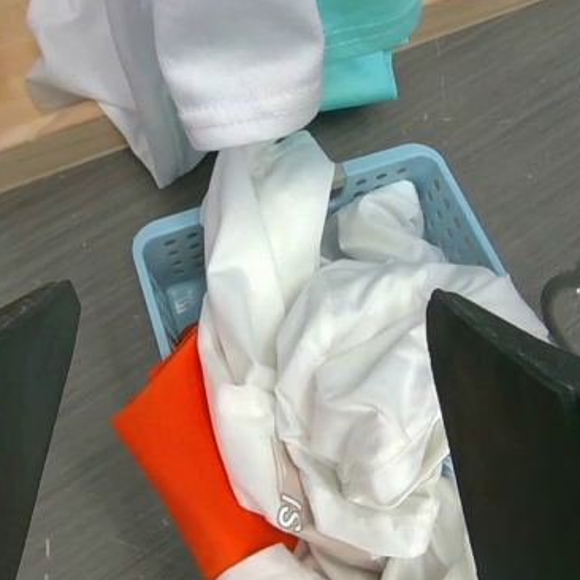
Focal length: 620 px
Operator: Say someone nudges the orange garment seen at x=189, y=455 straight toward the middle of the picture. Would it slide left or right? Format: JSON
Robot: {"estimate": "right"}
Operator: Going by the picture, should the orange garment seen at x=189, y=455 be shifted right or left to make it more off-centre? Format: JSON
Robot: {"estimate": "left"}
